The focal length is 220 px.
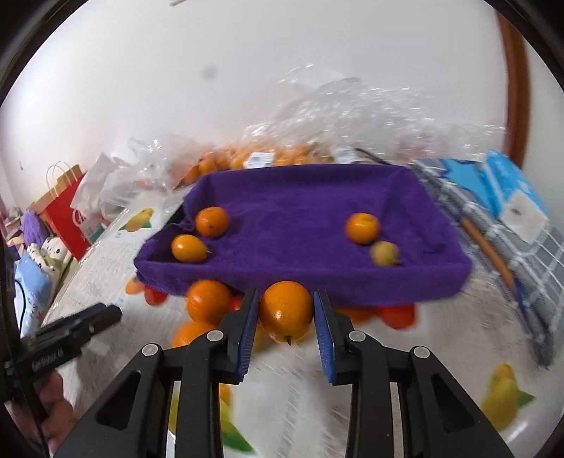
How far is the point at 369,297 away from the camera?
163mm

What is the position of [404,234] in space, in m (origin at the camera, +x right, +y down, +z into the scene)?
(0.133, -0.006, 0.218)

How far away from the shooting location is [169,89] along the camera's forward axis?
394mm

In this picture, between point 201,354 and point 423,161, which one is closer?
point 201,354

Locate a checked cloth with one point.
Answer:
(494,225)

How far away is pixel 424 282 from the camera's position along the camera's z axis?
0.149 meters

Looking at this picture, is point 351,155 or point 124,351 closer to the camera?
point 124,351

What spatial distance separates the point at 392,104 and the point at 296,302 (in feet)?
1.422

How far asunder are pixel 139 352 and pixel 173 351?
0.58 inches

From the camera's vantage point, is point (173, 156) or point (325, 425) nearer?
point (325, 425)

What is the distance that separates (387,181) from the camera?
0.922 feet

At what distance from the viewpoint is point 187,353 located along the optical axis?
0.065 metres

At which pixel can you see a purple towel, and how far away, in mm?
(300, 218), 269 mm

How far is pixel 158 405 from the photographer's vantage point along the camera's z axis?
1.76 inches

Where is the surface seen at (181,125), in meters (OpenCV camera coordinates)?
(-0.272, -0.296, 0.459)

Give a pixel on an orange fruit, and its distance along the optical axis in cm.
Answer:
(286,311), 10.3 cm

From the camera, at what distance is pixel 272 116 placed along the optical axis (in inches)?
16.44

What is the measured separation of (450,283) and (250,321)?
0.553ft

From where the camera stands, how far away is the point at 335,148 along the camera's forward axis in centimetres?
35.5

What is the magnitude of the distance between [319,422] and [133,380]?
12.0 centimetres
